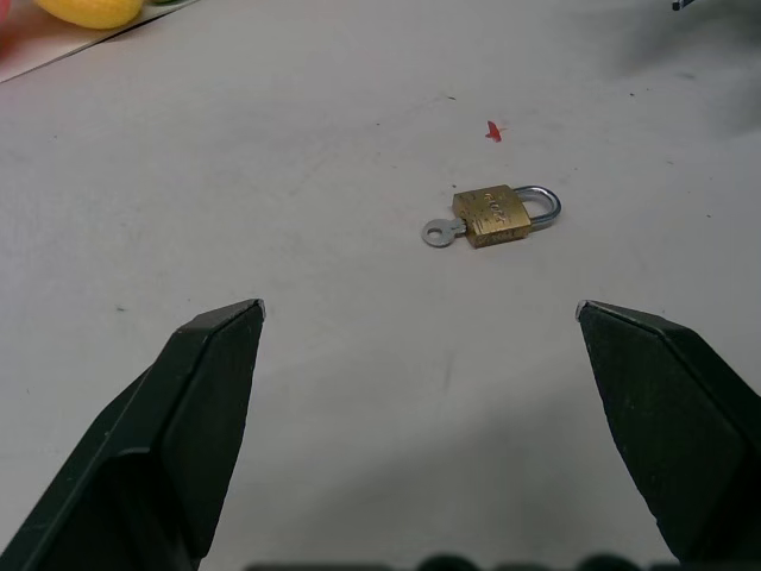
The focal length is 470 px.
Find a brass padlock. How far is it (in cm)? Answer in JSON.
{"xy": [492, 214], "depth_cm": 17.2}
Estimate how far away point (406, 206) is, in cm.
18.2
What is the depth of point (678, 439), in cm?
7.0
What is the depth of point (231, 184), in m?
0.19
